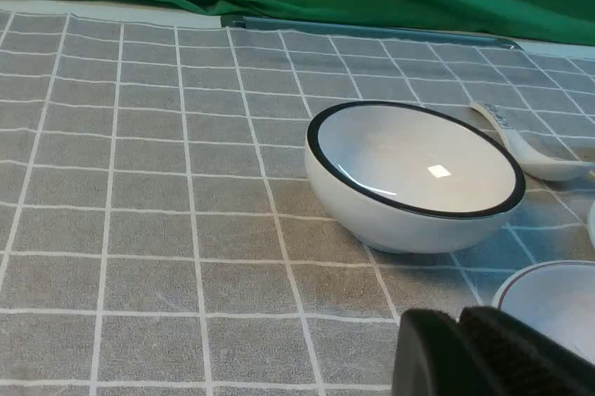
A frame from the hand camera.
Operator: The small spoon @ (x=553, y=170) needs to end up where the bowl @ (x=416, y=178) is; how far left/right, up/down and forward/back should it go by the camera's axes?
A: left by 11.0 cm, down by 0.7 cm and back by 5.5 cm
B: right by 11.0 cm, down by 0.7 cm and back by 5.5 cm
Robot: A
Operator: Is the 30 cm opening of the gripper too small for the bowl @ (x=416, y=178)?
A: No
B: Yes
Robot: A
